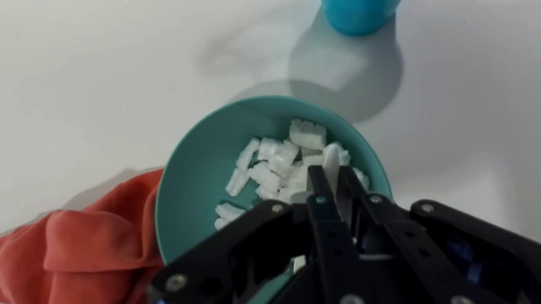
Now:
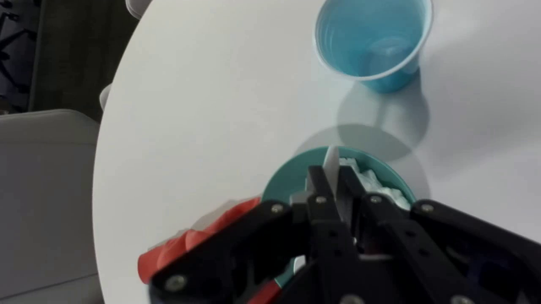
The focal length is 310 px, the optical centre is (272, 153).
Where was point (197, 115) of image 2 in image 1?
[83, 47]
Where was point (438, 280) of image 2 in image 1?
on the gripper
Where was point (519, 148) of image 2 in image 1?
[498, 116]
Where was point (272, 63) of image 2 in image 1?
out of view
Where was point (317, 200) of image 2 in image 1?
on the gripper
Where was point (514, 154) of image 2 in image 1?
[492, 122]
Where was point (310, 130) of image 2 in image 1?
[251, 79]
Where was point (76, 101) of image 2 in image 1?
out of view
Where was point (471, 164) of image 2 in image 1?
[446, 132]
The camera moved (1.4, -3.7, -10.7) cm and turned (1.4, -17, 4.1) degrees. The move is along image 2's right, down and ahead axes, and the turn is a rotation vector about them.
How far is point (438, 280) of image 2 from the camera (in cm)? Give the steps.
Match in image 1: it moves with the camera, so can't triangulate
Depth ≈ 7.6 cm
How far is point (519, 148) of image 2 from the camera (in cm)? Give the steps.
Match in image 1: (498, 116)
Lens distortion: small
With the camera's turn undone = (498, 116) rotated by (-1.4, 17, -4.1) degrees = (678, 87)
Shift in x = 678 - 519 = 159 px
Pixels from centre = 678 - 272 = 406 px
Depth = (focal length · move right - pixels from centre · move ahead) / shift = (310 · 1.4 - 406 · (-10.7)) / 159 = (434 - (-4344.2)) / 159 = 4778.2 / 159 = 30.1 cm
